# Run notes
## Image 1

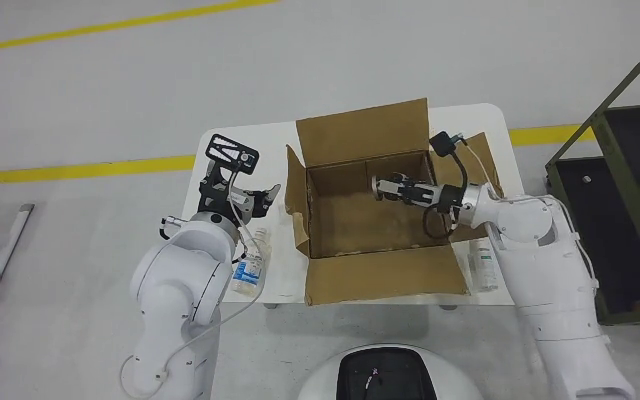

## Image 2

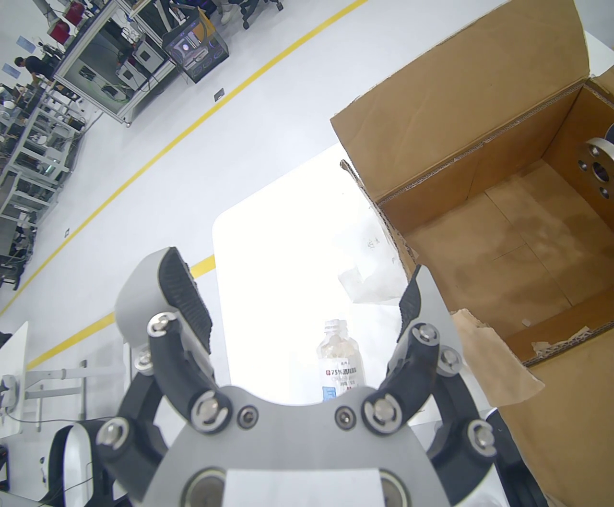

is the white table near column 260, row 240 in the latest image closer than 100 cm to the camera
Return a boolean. True
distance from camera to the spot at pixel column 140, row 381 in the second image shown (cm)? 7.3 cm.
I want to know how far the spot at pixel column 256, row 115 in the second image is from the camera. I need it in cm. 175.1 cm.
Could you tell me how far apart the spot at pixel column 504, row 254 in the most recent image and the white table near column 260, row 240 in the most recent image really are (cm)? 49.3 cm.
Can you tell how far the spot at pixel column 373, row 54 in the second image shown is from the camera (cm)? 141.9 cm.
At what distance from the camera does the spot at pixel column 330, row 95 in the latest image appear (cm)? 147.6 cm.
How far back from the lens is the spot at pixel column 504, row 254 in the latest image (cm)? 35.3 cm.
